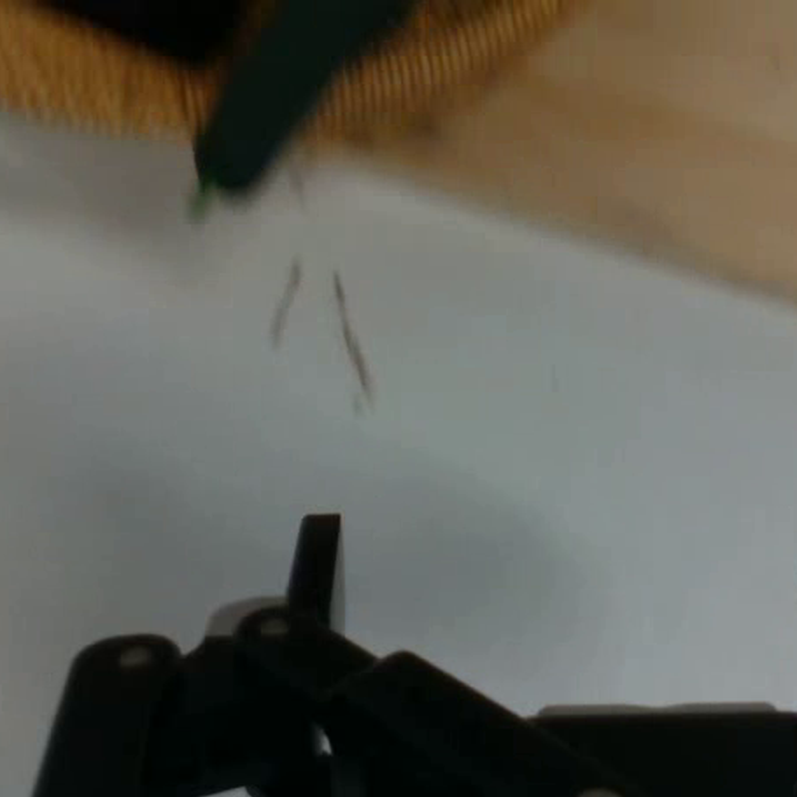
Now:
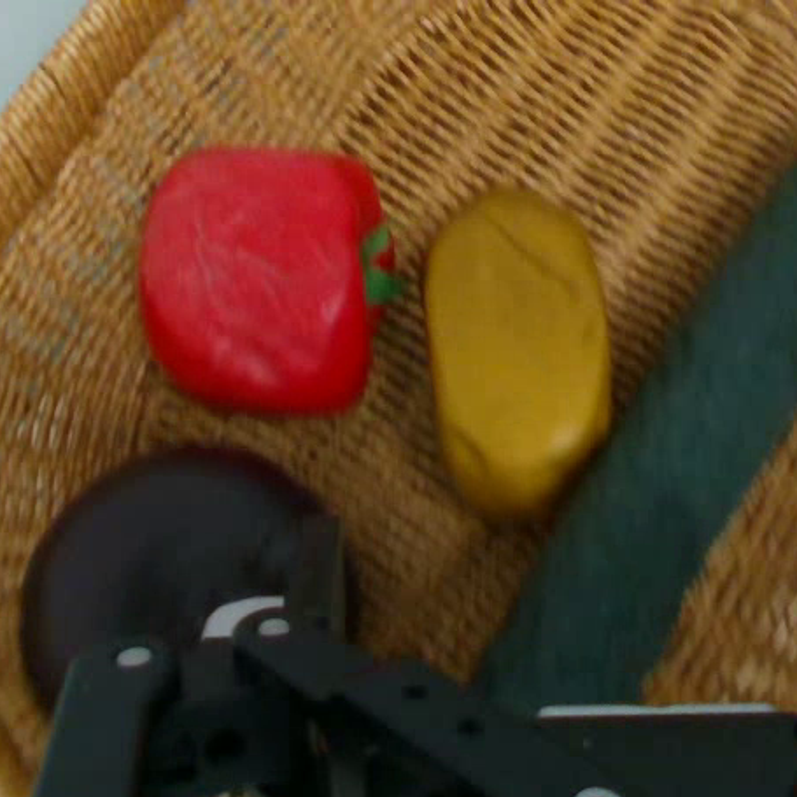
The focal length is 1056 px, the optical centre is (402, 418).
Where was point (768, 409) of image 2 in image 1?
out of view
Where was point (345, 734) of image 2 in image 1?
on the gripper
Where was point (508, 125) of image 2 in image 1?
out of view
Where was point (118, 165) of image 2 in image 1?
out of view
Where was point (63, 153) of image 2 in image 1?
out of view
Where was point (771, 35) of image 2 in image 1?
out of view
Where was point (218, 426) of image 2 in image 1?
out of view
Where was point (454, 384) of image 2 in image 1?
out of view
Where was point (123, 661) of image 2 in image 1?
on the gripper
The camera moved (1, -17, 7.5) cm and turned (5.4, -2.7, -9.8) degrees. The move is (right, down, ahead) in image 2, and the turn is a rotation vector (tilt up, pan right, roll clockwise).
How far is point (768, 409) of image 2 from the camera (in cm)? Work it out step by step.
Match in image 1: out of view, so can't triangulate
Depth by eye ≈ 28.1 cm
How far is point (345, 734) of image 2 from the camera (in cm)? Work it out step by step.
Match in image 1: it moves with the camera, so can't triangulate
Depth by eye ≈ 11.9 cm
